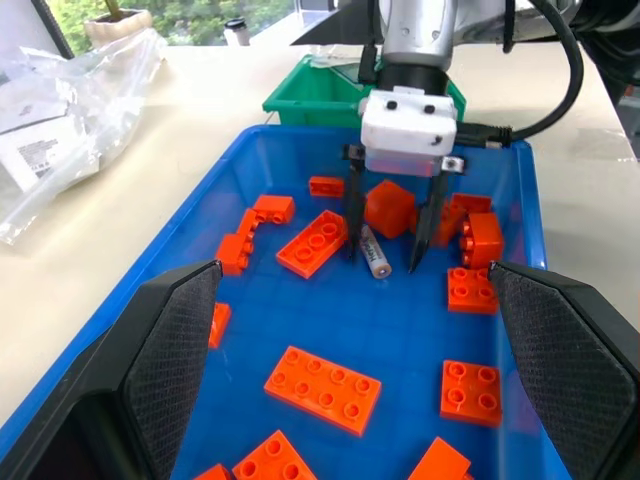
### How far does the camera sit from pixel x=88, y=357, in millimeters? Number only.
62

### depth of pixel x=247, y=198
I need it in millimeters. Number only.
340

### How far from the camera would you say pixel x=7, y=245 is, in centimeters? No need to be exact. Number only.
38

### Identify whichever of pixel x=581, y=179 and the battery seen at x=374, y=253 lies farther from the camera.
pixel x=581, y=179

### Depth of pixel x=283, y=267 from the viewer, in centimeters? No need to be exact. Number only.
30

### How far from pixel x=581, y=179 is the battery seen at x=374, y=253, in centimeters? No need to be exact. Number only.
22

